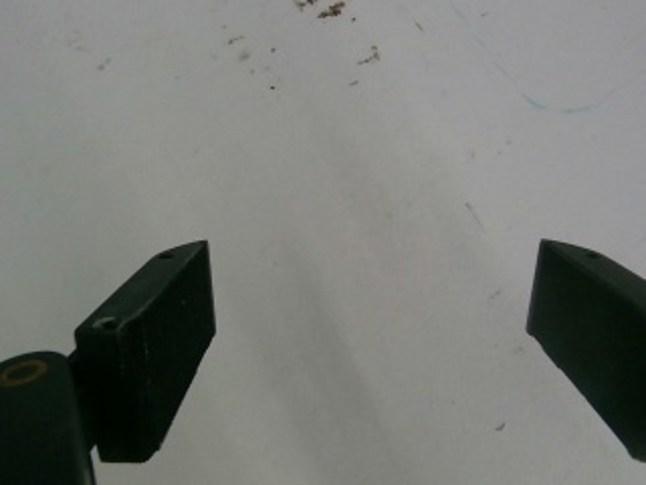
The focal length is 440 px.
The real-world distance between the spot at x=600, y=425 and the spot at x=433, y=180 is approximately 13.7 centimetres.
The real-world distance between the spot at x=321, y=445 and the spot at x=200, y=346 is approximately 11.6 centimetres.
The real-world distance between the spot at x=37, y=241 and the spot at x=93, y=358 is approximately 15.8 centimetres.
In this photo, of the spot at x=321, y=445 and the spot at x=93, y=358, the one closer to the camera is the spot at x=93, y=358.
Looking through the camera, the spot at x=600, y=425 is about 19.8 centimetres away.
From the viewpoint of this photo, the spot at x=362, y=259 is 20.5 centimetres away.
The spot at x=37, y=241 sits 19.4 centimetres from the camera.
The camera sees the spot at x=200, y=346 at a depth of 9.3 centimetres.
